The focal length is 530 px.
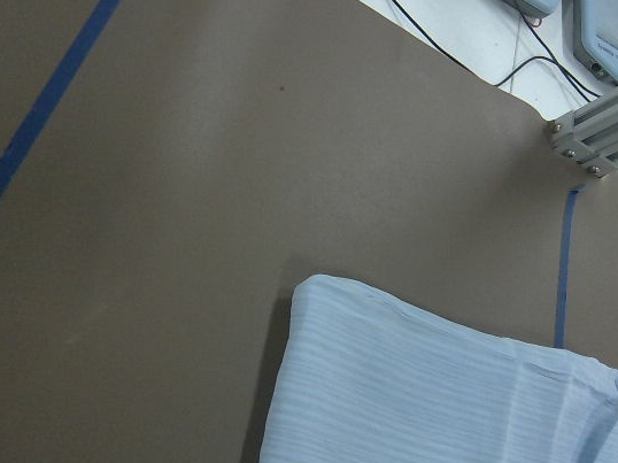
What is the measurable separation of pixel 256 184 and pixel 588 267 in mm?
308

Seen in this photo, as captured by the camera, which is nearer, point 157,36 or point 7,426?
point 7,426

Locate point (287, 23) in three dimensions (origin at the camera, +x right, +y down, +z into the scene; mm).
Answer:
(-16, -152, 392)

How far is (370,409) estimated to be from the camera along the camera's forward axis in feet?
1.073

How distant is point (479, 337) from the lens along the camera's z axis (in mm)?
382

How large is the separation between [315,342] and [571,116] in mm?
322

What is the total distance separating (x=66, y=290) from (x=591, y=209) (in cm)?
44.0

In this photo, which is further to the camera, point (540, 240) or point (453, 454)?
point (540, 240)

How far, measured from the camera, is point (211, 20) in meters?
0.364

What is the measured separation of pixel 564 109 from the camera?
696mm

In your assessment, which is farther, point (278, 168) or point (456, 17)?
point (456, 17)

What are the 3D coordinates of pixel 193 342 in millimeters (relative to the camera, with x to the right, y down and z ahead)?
(-63, 61, 295)

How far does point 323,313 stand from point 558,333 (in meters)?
0.213

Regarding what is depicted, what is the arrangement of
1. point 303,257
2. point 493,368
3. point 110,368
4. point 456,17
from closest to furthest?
point 110,368 < point 303,257 < point 493,368 < point 456,17

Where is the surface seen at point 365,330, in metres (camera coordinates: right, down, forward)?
(0.036, 0.063, 0.341)

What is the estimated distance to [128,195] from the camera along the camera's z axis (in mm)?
303

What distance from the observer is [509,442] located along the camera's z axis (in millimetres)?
365

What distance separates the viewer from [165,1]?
0.352 metres

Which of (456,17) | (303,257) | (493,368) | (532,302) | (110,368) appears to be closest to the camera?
(110,368)

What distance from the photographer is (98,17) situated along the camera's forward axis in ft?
1.074

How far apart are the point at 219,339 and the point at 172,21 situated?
20.7 centimetres

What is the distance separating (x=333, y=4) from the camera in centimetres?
41.9

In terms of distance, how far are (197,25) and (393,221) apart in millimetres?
188
